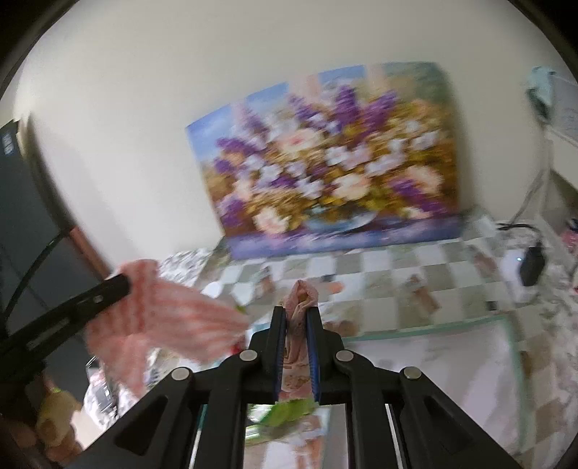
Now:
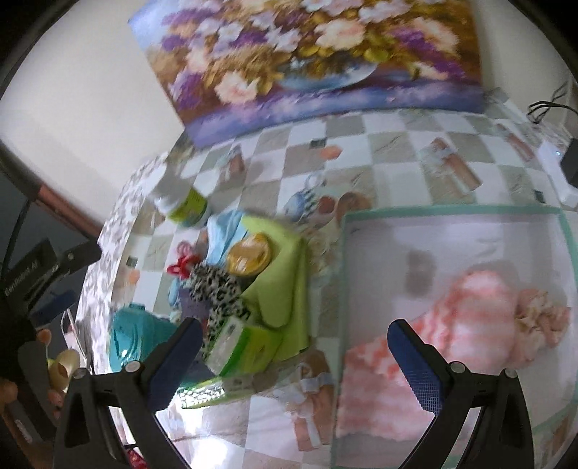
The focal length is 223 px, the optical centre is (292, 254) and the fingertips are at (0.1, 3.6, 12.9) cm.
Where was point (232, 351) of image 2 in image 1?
[268, 410]
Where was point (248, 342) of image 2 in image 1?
[275, 408]
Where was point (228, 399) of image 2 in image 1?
[259, 438]
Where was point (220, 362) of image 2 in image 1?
[260, 414]
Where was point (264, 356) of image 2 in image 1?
[282, 416]
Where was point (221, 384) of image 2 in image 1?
[257, 428]
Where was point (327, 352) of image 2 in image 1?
[322, 416]
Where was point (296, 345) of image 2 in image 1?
[303, 411]
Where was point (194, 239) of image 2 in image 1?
[234, 338]
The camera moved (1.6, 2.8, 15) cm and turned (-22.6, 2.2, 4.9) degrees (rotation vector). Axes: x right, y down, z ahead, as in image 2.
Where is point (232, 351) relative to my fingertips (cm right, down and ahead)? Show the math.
Same point in image 1: (268, 410)
Lens distortion: too large to triangulate
Estimated depth ≈ 14.9 cm
Right of the camera ≈ -4.5 cm
Down from the camera ≈ 7.2 cm
From the fingertips = (right, down, depth) - fingertips = (-4.5, 7.2, 14.9) - (0.1, 3.6, 12.9) = (-4.6, 3.6, 2.0) cm
Would the fingertips close on that exact spot? no
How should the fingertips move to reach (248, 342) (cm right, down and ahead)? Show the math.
Same point in image 1: (275, 408)
Lens distortion: too large to triangulate
Estimated depth ≈ 15.6 cm
Right of the camera ≈ -3.3 cm
Down from the camera ≈ 6.7 cm
From the fingertips = (right, down, depth) - fingertips = (-3.3, 6.7, 15.6) - (0.1, 3.6, 12.9) = (-3.4, 3.1, 2.7) cm
Would the fingertips close on that exact spot? no
